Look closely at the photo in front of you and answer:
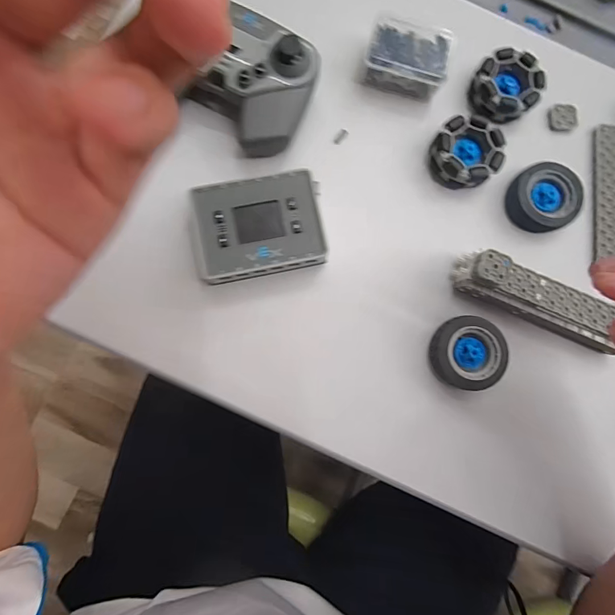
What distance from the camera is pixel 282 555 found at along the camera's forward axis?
1.733 ft

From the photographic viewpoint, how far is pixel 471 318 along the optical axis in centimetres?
30.3

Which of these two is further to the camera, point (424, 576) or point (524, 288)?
point (424, 576)

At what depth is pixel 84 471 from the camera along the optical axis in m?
0.87

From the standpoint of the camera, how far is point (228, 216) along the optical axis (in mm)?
280

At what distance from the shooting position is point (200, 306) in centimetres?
30.4

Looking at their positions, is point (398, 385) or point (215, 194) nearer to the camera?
point (215, 194)

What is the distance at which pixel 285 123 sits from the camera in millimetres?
293

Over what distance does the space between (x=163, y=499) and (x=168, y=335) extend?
0.993 feet

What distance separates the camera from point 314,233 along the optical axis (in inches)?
11.15

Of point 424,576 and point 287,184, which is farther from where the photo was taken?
point 424,576

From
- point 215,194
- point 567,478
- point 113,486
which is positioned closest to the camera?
point 215,194

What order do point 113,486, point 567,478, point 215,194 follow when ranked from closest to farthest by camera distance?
point 215,194
point 567,478
point 113,486

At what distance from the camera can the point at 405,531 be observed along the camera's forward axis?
0.49m

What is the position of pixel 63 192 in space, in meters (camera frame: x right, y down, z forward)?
(-0.065, -0.031, 0.094)

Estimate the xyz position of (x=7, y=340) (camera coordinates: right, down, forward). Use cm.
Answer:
(-9.5, 1.0, 11.6)

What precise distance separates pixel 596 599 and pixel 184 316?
1.262ft

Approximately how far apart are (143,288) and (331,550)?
1.484ft

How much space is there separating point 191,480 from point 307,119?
0.47 metres

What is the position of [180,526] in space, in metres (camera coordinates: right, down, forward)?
(-0.166, 0.283, 0.487)

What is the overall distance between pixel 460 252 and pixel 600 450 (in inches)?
8.17

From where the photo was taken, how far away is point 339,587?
0.49m

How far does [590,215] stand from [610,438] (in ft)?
0.65
